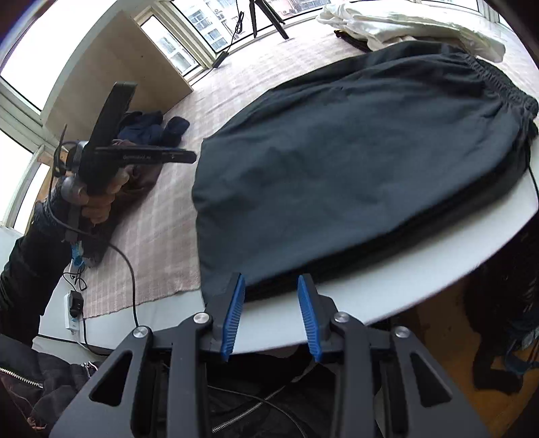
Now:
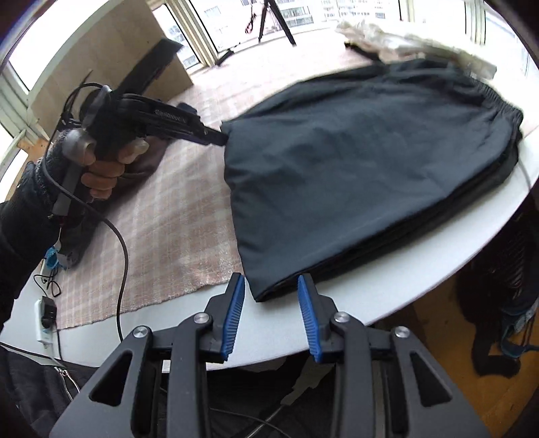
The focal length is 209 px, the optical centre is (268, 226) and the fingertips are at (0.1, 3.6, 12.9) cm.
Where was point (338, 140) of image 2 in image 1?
[291, 159]
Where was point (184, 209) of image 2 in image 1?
[170, 225]
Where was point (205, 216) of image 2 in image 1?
[183, 233]
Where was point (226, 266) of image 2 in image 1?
[193, 277]
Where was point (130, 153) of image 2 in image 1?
[116, 185]
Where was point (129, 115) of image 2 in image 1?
[104, 162]
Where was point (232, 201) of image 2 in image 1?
[195, 225]
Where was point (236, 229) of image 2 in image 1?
[198, 248]
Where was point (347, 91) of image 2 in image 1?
[312, 96]
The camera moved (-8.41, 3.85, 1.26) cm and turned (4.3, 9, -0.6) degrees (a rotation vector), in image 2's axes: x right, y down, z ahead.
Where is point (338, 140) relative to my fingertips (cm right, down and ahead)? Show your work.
Match in image 1: (291, 159)
Lens distortion: too large to triangulate
Depth ≈ 19.7 cm
Right of the camera ≈ 7.4 cm
Down from the camera ≈ -9.0 cm
Offset = (right, down, depth) − fingertips = (7.4, -9.0, 19.7) − (0.1, 3.6, 12.9) = (7.3, -12.6, 6.8) cm
If I closed now, would that point be between the fingertips? no
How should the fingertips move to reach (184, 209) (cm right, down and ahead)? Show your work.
Match in image 1: (170, 225)
Lens distortion: too large to triangulate
Depth ≈ 25.6 cm
Right of the camera ≈ -11.0 cm
Down from the camera ≈ -2.2 cm
Offset = (right, down, depth) − fingertips = (-11.0, -2.2, 25.6) − (0.1, 3.6, 12.9) = (-11.1, -5.8, 12.7) cm
If I closed now, would that point be between the fingertips? no
